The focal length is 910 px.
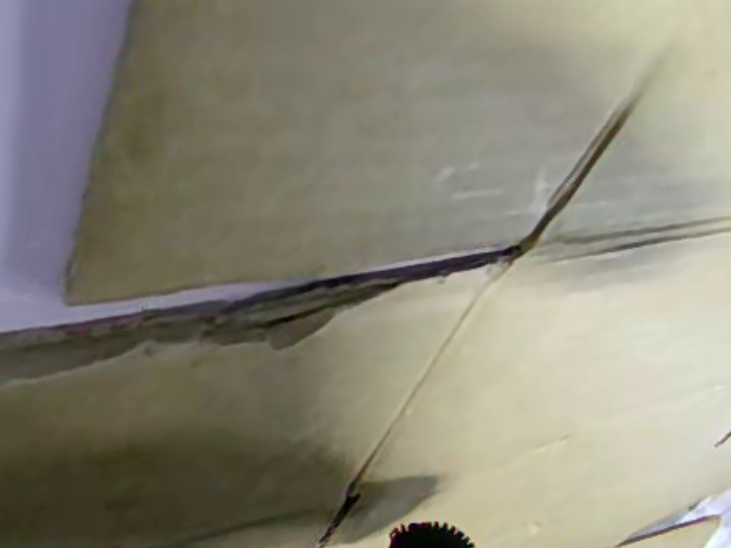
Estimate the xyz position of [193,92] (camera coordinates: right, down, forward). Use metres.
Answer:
(-0.013, -0.013, 0.067)

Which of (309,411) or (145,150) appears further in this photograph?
(309,411)

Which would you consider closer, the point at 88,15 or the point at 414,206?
the point at 88,15

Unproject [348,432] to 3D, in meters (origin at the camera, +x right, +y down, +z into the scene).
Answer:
(-0.003, 0.021, 0.119)

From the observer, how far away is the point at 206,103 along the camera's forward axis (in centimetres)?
6.8

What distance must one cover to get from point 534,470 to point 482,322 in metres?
0.062

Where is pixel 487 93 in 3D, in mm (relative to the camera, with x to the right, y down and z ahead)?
(10, -16, 86)

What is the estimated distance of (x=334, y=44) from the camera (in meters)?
0.072

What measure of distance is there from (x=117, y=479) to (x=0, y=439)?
18 millimetres

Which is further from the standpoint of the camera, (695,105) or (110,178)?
(695,105)

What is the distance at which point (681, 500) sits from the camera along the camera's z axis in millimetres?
254

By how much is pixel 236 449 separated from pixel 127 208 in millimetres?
43

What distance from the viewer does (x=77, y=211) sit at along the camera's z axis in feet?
0.251

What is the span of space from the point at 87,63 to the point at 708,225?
0.313ft

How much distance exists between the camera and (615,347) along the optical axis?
0.492 ft

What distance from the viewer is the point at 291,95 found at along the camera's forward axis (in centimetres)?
7.3

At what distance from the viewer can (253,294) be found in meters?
0.088

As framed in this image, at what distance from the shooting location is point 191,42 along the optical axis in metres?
0.065

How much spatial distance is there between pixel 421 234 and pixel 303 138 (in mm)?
24

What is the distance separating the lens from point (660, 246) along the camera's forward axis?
0.132m

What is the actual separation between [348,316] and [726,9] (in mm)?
48
